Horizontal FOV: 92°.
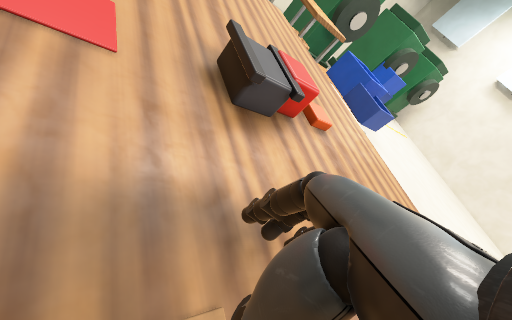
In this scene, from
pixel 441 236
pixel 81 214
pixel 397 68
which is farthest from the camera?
pixel 397 68

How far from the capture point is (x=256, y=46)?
0.36m

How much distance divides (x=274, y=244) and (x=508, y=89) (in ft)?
28.21

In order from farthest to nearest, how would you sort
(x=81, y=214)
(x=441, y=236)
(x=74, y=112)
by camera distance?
1. (x=74, y=112)
2. (x=81, y=214)
3. (x=441, y=236)

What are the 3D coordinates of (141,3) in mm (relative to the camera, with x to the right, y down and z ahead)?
(-162, -222, 349)

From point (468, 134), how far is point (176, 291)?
8.45 metres

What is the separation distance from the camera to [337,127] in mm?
596

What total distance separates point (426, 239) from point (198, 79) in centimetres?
31.5

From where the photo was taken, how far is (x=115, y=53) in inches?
10.02

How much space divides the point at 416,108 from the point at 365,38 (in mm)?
3272

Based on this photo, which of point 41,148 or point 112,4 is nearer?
point 41,148

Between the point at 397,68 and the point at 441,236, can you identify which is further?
the point at 397,68

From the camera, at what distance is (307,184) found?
0.423 feet

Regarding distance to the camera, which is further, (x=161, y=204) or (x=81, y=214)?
(x=161, y=204)

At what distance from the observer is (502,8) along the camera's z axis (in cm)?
616.4

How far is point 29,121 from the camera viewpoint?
16.3 centimetres

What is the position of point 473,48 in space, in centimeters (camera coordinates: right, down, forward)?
(582.2, -298.4, 660.2)

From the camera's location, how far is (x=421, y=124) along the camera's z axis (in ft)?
23.83

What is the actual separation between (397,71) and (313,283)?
6.25m

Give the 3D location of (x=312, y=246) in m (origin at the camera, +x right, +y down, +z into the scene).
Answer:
(0.019, 0.029, 0.083)

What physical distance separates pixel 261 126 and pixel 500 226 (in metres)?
8.06

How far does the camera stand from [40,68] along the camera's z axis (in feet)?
0.63

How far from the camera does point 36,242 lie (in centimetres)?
13.0
